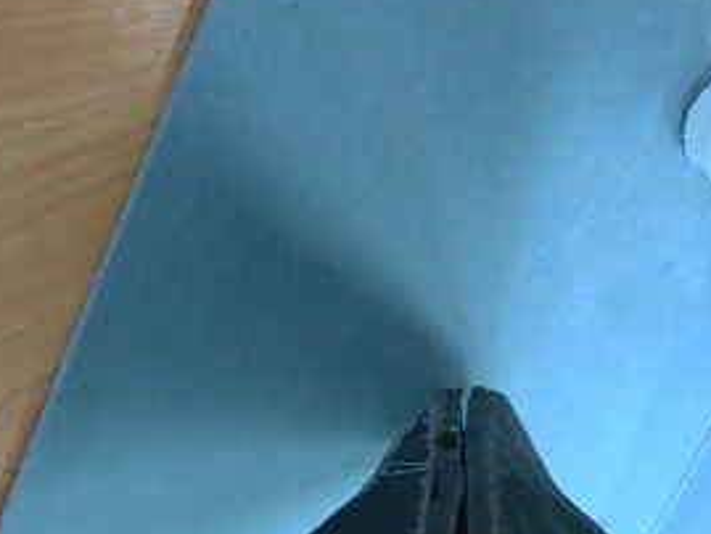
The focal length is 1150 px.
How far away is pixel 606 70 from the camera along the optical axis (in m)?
0.135

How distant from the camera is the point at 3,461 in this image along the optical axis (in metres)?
0.125

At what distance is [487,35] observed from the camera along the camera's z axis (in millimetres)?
126

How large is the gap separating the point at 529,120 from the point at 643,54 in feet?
0.056

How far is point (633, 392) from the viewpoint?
16.7 centimetres

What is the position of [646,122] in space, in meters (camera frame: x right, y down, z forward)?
(0.037, -0.018, 0.142)

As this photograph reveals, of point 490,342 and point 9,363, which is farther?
point 490,342

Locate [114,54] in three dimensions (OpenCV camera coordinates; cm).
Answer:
(-2.2, -2.0, 10.9)

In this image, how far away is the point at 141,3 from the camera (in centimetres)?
10.8

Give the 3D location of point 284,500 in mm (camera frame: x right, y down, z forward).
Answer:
(-9, 29, 145)

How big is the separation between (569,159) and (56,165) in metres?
0.061

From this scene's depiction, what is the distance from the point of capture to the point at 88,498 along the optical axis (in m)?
0.131

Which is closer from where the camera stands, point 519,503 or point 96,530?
point 519,503

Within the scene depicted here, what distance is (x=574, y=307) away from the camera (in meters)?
0.153

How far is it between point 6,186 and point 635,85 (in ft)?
0.243

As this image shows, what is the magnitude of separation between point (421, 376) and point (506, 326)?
0.013 m

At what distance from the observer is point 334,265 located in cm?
13.1

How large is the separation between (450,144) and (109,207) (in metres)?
0.039

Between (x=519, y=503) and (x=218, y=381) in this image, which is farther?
(x=218, y=381)

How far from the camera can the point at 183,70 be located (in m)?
0.113
